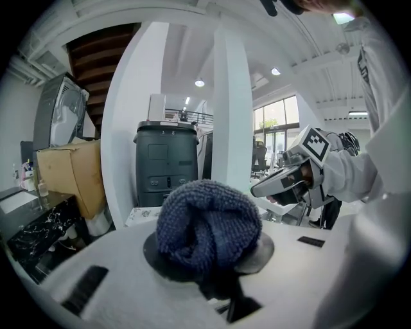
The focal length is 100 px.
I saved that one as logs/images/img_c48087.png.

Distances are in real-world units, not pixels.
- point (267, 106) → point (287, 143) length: 2.78 m
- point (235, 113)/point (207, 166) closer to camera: Point (235, 113)
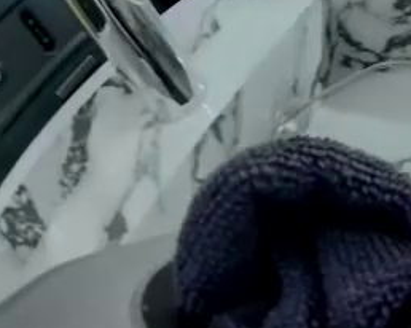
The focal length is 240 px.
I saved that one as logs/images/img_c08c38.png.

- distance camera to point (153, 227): 0.16 m
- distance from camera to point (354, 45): 0.23 m
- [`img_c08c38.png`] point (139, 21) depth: 0.14 m
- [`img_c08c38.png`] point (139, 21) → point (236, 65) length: 0.08 m
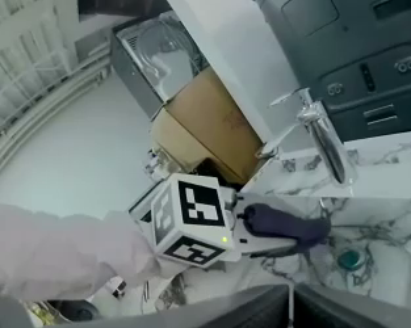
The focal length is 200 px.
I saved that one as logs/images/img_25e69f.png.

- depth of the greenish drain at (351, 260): 0.26 m
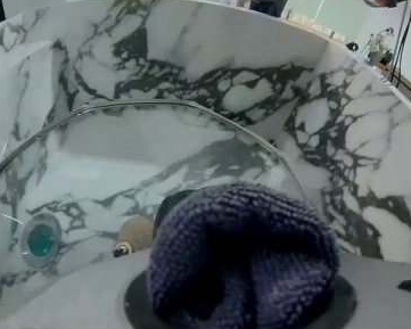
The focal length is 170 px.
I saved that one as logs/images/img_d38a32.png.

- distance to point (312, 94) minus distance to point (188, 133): -0.09 m
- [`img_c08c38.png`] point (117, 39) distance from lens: 0.13 m
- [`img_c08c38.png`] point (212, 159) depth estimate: 0.18 m
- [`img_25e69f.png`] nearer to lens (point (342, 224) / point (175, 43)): Point (342, 224)
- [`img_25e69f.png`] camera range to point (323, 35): 0.46 m
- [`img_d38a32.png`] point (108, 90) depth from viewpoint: 0.22 m
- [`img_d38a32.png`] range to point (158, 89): 0.21 m
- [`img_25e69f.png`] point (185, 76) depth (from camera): 1.59 m
